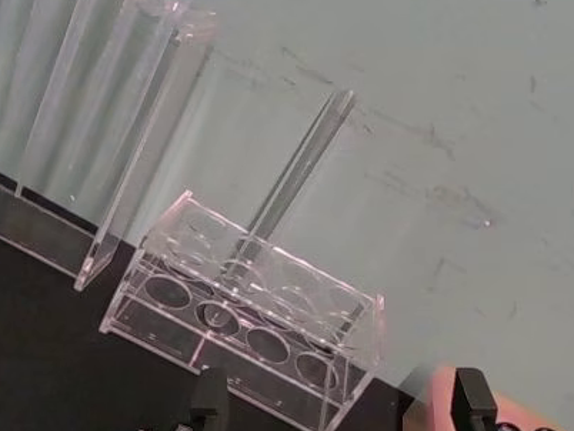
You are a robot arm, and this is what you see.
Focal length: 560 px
<question>distance camera the spot at (340, 301)
A) 75.1 cm
B) 22.2 cm
C) 40.8 cm
D) 138.3 cm</question>
<answer>C</answer>
<question>Give me the depth of the spot at (563, 360).
A) 85.4 cm
B) 40.1 cm</question>
<answer>B</answer>
<question>Give me the depth of the spot at (114, 159).
A) 57.8 cm
B) 27.7 cm
C) 40.0 cm</question>
<answer>C</answer>
<question>Tell me how far into the scene the spot at (321, 427) sits, measured from the camera.
A) 35.1 cm
B) 16.6 cm</question>
<answer>A</answer>
<question>Please report the distance between the lens and the spot at (473, 340).
A) 158.8 cm
B) 20.6 cm
C) 80.4 cm
D) 40.7 cm</question>
<answer>D</answer>
<question>How far is the spot at (321, 427) to the spot at (563, 360)?
A) 82.7 cm
B) 9.0 cm
C) 18.9 cm
D) 39.5 cm</question>
<answer>C</answer>
<question>the depth at the spot at (501, 320)?
A) 39.7 cm
B) 21.1 cm</question>
<answer>A</answer>
<question>Is the camera more than 20 cm away from the spot at (510, 233)?
A) Yes
B) No</question>
<answer>A</answer>
